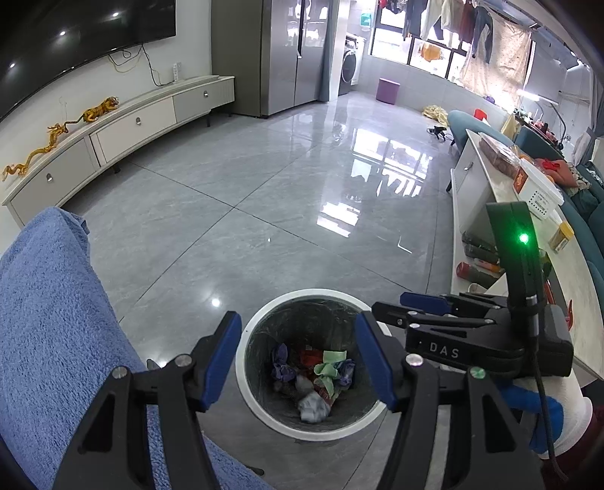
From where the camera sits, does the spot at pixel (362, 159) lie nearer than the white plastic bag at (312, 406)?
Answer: Nope.
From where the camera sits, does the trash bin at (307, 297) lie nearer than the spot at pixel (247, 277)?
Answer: Yep.
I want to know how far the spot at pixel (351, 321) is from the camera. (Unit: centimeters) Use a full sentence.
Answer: The depth of the spot at pixel (351, 321) is 40.2 centimeters.
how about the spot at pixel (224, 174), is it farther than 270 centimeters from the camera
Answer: Nope.
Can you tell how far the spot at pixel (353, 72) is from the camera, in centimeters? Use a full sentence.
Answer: The depth of the spot at pixel (353, 72) is 245.0 centimeters.
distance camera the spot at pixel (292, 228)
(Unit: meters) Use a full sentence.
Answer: In camera coordinates, the spot at pixel (292, 228) has a depth of 0.874 meters.
